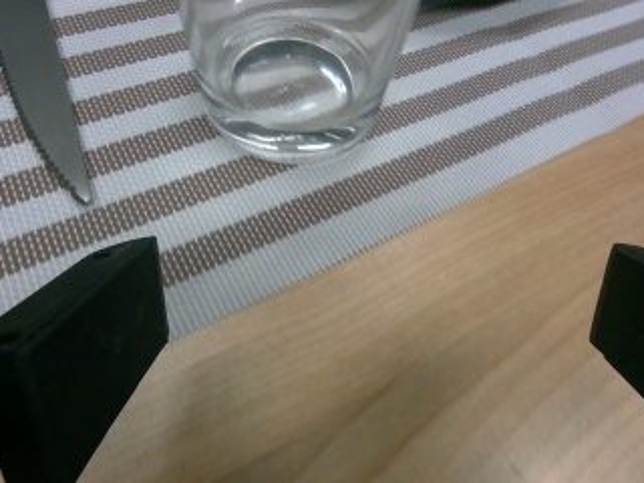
From where the picture was taken, the knife at (37, 91) is about 152mm away.
From the camera's viewpoint, the farther of the striped placemat at (473, 121) and the point at (264, 333) is the striped placemat at (473, 121).
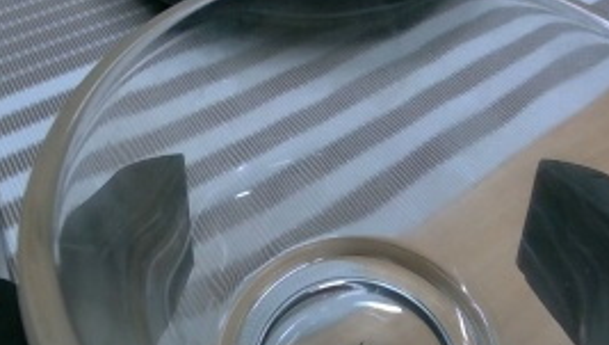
From where the picture was taken, the placemat at (58, 35) is about 239mm away.
From the camera's viewpoint, the farther of the point at (60, 23) and the point at (5, 220) is the point at (60, 23).
